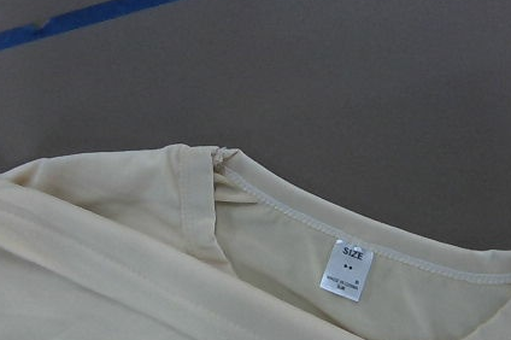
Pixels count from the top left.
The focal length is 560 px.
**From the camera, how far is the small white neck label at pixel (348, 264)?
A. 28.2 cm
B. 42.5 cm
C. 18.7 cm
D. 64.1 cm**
A

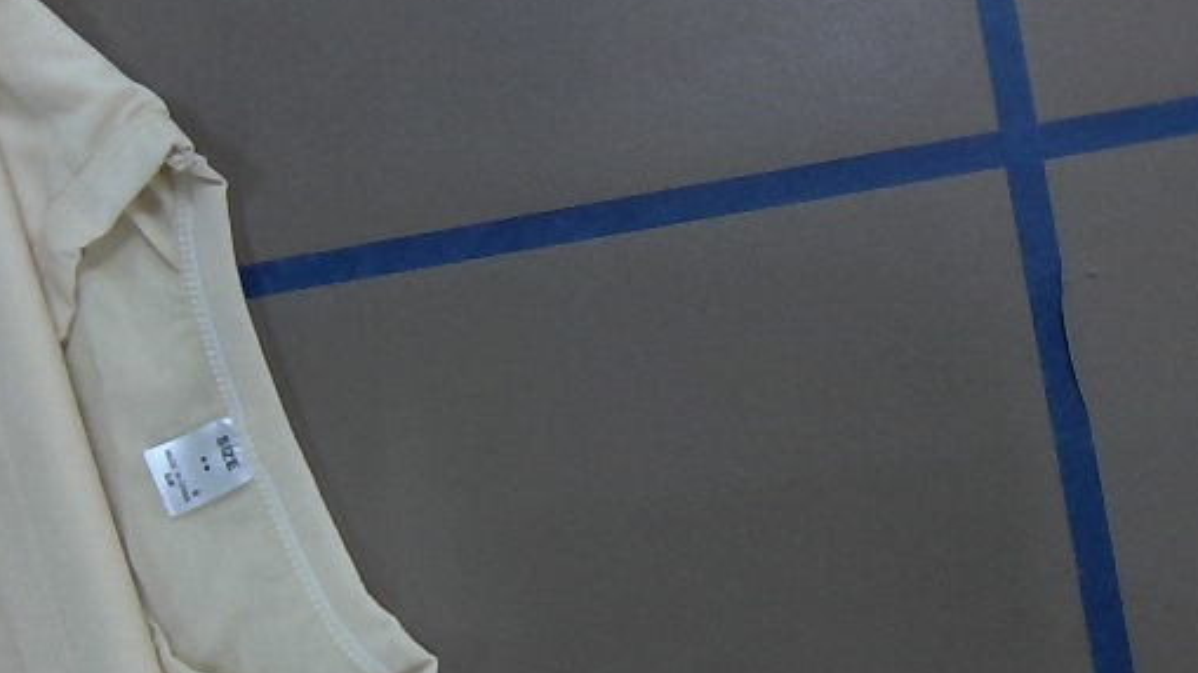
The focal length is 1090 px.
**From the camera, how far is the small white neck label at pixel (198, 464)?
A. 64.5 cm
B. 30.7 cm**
B

